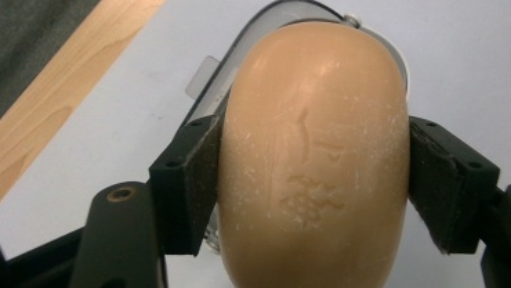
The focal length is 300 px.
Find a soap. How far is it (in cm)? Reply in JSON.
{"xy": [314, 159], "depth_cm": 8.0}
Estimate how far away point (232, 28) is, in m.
0.207
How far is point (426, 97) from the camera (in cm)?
18.5
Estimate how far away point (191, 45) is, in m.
0.208
